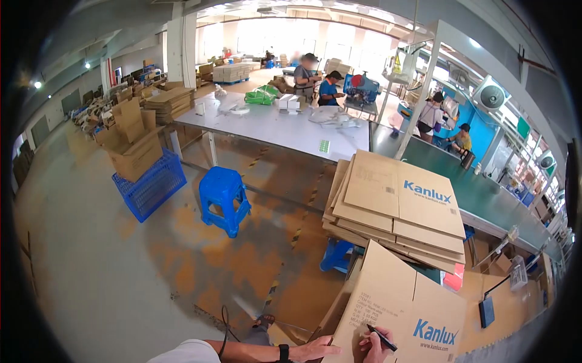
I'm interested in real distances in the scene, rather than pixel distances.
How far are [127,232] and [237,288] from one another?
131.2 centimetres

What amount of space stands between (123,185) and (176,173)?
70.7 cm

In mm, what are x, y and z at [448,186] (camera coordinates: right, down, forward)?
(1069, 5, 986)

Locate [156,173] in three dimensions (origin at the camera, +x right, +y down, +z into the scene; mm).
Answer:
(-1553, -128, 1640)

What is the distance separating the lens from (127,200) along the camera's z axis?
136.4cm

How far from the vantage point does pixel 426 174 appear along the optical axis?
1036 millimetres

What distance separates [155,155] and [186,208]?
0.676 metres

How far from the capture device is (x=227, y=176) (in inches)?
56.28

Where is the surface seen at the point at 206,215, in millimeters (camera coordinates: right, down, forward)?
(-780, 260, 1479)

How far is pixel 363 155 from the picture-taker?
1147 millimetres

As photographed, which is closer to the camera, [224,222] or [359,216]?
[359,216]

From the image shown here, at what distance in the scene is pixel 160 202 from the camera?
167.9 centimetres

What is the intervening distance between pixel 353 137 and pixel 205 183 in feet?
4.876

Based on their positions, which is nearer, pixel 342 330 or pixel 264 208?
pixel 342 330

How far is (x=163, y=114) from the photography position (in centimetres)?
148.7

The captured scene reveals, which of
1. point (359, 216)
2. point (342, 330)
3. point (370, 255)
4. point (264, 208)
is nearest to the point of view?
point (342, 330)

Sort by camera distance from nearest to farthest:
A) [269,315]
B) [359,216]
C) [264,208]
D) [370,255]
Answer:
[370,255]
[359,216]
[269,315]
[264,208]

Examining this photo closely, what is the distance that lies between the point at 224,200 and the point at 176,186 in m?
0.999

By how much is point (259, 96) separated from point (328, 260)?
2004 mm

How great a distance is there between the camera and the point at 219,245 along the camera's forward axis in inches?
60.55

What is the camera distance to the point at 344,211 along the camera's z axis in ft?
2.696

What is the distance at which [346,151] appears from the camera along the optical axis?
157.7 centimetres
